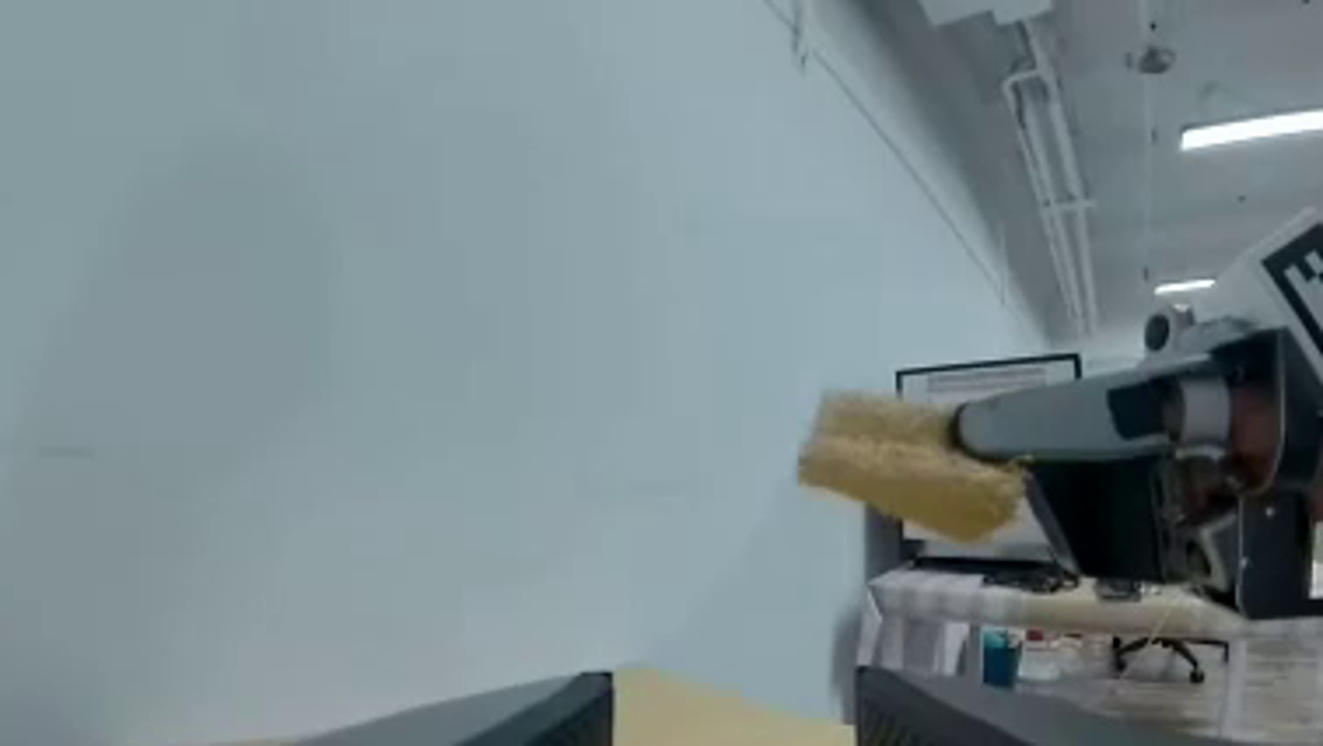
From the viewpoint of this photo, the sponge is 19.8cm away.
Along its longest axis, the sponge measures 8.4cm.
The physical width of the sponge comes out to 4.7cm.
